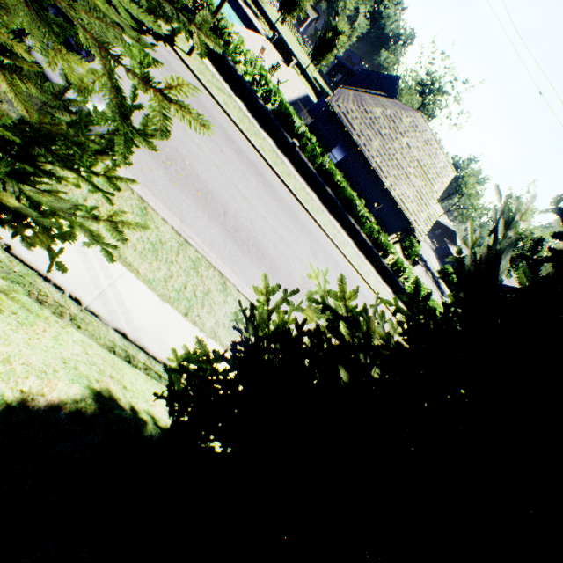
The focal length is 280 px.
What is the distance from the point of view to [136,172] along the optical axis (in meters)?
7.38

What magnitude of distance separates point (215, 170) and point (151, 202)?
13.0 ft

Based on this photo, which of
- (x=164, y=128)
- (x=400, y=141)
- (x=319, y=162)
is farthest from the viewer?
(x=400, y=141)

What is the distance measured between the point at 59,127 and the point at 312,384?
310 cm

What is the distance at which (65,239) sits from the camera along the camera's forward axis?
204cm

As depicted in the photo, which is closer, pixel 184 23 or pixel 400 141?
pixel 184 23

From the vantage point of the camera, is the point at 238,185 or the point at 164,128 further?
the point at 238,185

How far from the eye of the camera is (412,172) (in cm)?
2112

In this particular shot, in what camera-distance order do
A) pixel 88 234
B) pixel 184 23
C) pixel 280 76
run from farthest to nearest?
1. pixel 280 76
2. pixel 88 234
3. pixel 184 23

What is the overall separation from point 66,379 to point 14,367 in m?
0.52

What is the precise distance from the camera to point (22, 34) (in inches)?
103

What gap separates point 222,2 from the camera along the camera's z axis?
11.9m

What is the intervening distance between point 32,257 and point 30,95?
10.4 ft

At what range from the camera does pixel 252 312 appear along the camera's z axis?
2736 mm

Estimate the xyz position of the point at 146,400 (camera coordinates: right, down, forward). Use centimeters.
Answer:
(-208, 183, 433)

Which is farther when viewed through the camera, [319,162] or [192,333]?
[319,162]

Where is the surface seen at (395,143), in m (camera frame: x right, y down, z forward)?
(8.23, -9.94, 20.33)

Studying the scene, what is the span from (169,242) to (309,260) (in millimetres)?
7122

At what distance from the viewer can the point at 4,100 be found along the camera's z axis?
2.28m

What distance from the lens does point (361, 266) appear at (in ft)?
59.3

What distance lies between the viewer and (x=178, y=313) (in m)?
6.17

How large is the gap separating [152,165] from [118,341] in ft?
17.5

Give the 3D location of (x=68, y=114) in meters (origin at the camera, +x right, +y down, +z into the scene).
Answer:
(-1.97, -1.54, 2.59)
